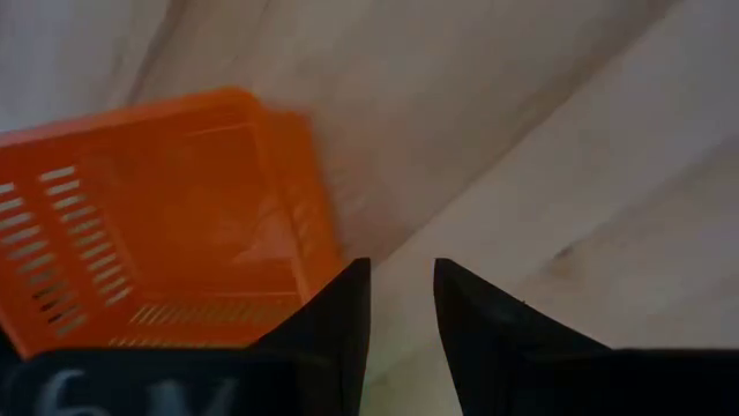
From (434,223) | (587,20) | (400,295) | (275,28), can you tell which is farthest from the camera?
(400,295)

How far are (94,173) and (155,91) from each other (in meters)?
0.063

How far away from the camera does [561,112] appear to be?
0.440 ft

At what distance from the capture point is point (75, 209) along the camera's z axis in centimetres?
19.3

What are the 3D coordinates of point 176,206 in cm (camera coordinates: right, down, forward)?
(-10.2, -0.3, 19.4)

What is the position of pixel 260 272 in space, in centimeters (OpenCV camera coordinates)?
(-6.0, 3.2, 20.1)

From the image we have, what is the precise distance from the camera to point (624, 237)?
0.150 m

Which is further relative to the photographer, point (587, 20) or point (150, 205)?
point (150, 205)

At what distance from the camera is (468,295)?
0.079 m

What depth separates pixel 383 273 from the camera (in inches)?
7.27

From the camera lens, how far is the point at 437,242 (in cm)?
17.1

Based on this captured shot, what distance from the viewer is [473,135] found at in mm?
146

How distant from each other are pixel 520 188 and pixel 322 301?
10.7cm

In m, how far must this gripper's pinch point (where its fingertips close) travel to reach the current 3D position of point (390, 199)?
0.062

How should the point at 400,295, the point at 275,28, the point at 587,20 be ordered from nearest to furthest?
the point at 587,20 → the point at 275,28 → the point at 400,295

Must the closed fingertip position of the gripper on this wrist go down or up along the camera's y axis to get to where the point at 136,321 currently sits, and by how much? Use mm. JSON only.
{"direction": "down", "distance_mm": 41}

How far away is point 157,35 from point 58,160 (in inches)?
3.44

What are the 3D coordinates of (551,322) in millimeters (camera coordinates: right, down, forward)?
(32, 20, 67)

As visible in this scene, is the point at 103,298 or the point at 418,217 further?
the point at 103,298

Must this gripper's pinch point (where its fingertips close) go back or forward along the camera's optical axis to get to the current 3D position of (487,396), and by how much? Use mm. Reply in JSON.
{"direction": "back", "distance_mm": 40}

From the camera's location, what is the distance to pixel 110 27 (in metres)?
0.161

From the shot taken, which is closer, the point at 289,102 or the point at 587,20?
the point at 587,20

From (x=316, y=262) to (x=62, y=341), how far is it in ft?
0.445

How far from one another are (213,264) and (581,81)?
0.192 meters

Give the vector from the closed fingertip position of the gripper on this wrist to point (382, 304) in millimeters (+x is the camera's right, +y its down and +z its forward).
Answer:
(-5, 28, 85)

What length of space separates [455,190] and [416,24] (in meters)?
0.065

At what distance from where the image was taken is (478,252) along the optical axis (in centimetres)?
16.8
